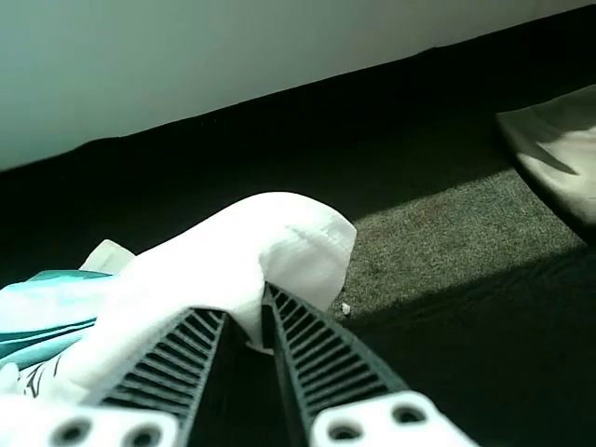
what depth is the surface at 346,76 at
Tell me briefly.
The surface at 346,76 is at a depth of 52.2 cm.
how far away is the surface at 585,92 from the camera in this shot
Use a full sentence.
Looking through the camera, the surface at 585,92 is about 44.9 cm away.
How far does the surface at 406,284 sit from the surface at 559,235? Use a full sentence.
The vector from the surface at 559,235 to the surface at 406,284 has a length of 14.8 cm.
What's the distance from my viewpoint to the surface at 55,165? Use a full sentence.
The distance between the lens and the surface at 55,165 is 46.9 cm.
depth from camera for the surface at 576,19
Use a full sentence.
The range from the camera to the surface at 576,19 is 55.3 cm.
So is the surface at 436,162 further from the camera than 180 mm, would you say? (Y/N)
Y.
